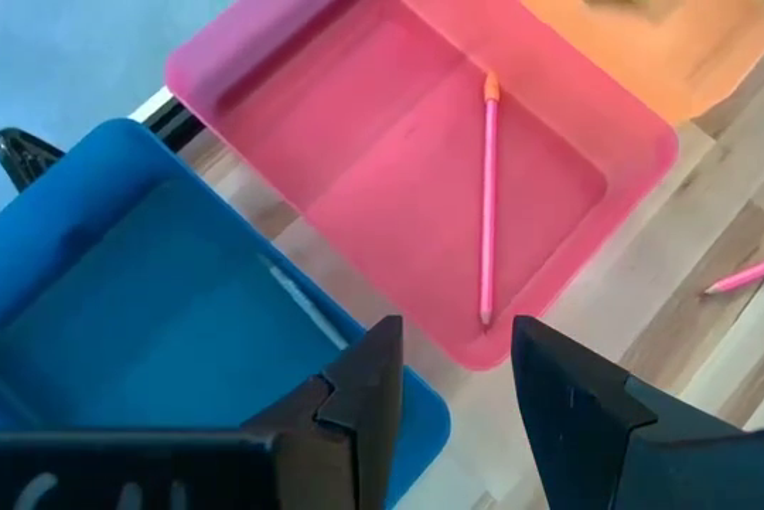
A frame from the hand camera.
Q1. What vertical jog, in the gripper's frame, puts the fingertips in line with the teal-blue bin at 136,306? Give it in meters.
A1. Down 0.075 meters.

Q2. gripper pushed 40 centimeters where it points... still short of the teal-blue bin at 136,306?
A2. No.

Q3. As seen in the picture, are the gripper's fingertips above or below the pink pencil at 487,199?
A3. Below.

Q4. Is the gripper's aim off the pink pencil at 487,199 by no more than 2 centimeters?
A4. No.

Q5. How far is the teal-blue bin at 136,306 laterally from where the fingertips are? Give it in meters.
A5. Left 0.198 meters.

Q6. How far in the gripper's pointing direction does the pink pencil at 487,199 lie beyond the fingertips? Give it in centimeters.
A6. 21.7 centimeters.

